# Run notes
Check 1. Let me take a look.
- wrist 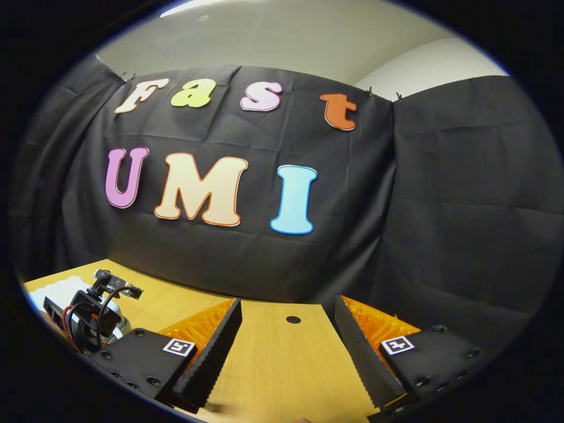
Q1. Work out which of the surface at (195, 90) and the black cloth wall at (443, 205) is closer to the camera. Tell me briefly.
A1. I'd say the black cloth wall at (443, 205).

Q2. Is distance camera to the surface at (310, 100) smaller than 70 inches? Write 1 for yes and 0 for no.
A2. 1

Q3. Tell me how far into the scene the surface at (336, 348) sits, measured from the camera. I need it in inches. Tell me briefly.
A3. Close to 16.0 inches.

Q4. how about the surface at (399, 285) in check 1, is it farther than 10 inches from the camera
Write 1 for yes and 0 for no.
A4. 1

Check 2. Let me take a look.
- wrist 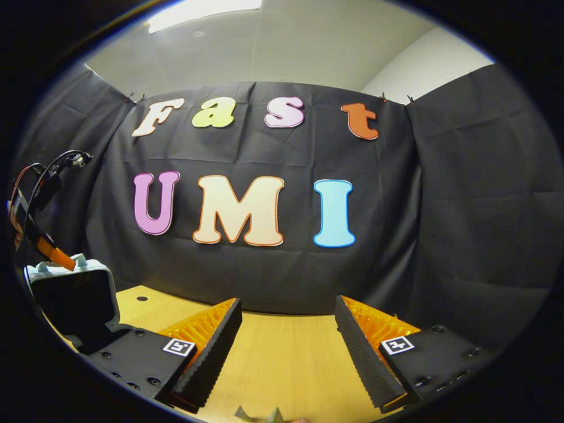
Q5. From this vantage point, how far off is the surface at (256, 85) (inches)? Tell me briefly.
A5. Roughly 32.4 inches from the viewpoint.

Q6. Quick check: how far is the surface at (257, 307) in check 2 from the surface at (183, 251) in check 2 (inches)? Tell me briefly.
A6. Straight line: 15.6 inches.

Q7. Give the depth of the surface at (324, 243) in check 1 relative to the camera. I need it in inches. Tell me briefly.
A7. I'd say 29.1 inches.

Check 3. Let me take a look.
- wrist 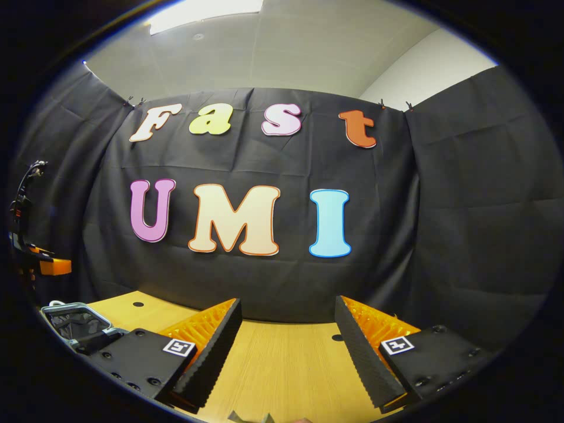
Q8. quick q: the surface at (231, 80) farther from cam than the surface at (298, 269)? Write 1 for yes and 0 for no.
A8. 1

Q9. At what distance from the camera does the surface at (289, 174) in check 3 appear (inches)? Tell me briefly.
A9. It's roughly 29.9 inches from the lens.

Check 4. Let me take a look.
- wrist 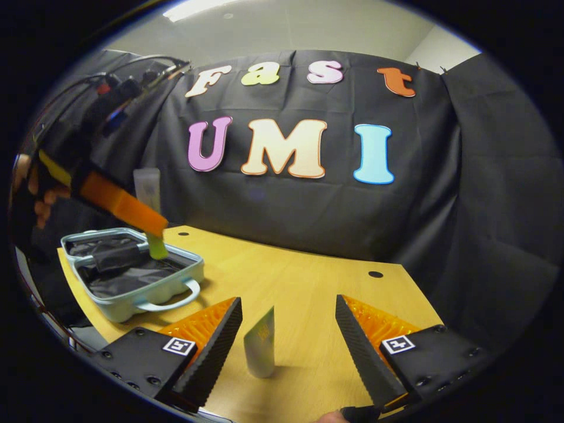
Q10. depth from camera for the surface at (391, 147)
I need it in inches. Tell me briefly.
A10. Roughly 26.0 inches from the viewpoint.

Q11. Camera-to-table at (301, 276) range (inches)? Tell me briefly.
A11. Estimated at 21.3 inches.

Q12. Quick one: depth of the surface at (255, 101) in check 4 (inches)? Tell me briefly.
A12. The depth is 30.5 inches.

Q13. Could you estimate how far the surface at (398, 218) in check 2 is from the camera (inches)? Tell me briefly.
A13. It's about 29.1 inches away.

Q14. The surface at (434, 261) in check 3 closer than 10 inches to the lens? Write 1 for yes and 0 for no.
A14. 0

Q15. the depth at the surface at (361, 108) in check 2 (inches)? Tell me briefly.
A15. I'd estimate 32.1 inches.

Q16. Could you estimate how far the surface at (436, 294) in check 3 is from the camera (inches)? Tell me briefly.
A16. I'd say 20.8 inches.

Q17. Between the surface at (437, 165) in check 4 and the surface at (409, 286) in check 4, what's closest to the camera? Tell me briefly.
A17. Closer: the surface at (409, 286) in check 4

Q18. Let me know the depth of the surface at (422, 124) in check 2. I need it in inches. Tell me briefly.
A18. It's roughly 28.6 inches from the lens.

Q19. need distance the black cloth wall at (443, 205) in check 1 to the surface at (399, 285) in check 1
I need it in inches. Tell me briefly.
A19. It's about 16.6 inches.

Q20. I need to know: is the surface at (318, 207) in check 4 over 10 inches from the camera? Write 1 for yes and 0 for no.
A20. 1

